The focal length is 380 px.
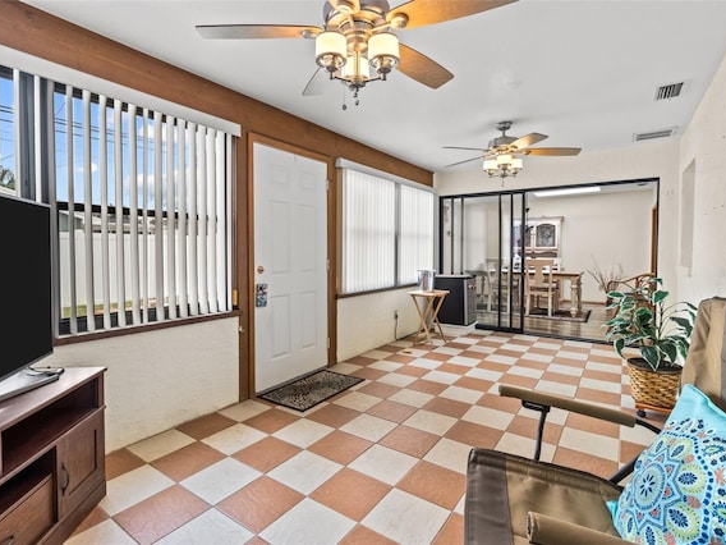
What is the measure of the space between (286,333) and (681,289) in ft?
13.6

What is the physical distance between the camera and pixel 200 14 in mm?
2103

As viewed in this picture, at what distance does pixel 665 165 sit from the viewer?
4.72 metres

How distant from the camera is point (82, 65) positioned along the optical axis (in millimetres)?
2198

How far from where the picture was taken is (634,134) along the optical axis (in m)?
4.39

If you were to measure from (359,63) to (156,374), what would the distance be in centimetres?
232

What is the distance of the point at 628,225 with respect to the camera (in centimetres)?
832

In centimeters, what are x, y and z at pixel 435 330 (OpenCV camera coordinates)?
(109, 88, 581)

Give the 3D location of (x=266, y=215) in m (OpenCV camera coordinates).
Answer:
(-0.86, -0.51, 3.37)

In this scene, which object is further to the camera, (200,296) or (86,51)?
(200,296)

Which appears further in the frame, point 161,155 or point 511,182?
point 511,182

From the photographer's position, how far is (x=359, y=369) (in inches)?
162

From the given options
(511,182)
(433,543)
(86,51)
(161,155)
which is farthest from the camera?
(511,182)

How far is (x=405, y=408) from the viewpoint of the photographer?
3080mm

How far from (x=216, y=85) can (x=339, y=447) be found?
281cm

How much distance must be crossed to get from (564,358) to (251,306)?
364 cm

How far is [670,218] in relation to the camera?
4565 mm

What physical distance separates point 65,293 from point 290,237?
1.86m

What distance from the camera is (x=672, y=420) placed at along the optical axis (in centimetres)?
126

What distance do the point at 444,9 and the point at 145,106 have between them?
78.0 inches

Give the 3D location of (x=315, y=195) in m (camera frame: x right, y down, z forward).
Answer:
(-0.50, -0.80, 3.92)

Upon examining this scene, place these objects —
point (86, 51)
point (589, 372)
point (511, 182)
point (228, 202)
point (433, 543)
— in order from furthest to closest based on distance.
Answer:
1. point (511, 182)
2. point (589, 372)
3. point (228, 202)
4. point (86, 51)
5. point (433, 543)

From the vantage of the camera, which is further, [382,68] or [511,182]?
[511,182]
